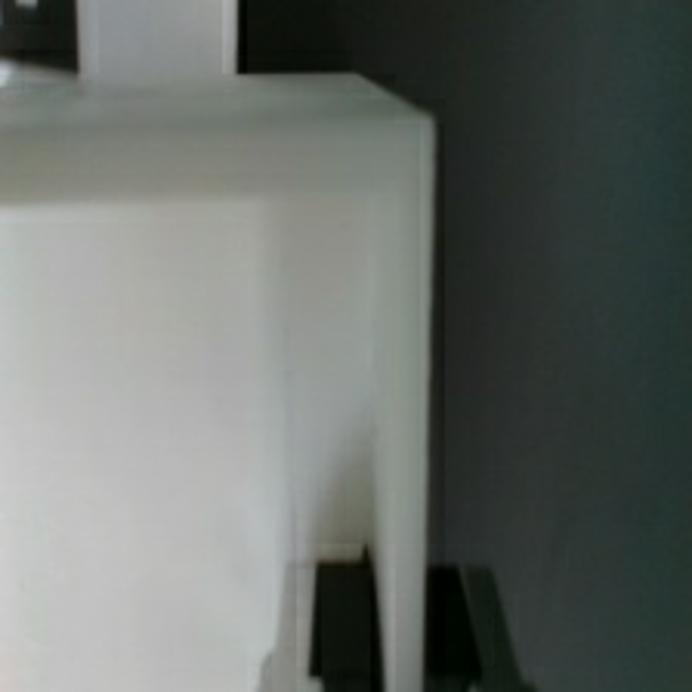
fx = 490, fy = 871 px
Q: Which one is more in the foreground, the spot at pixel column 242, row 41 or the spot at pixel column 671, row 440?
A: The spot at pixel column 242, row 41.
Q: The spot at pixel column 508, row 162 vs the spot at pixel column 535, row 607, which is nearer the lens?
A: The spot at pixel column 508, row 162.
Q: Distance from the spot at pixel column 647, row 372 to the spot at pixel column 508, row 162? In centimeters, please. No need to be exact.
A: 8 cm.
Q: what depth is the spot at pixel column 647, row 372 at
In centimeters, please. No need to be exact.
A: 19 cm.
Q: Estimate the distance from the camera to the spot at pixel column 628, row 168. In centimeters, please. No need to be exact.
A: 18 cm.
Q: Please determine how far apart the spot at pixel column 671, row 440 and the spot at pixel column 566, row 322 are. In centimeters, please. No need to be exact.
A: 6 cm.
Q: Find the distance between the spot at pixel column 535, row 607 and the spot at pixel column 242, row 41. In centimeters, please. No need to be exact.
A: 17 cm.
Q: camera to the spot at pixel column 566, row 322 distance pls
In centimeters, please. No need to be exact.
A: 18 cm.
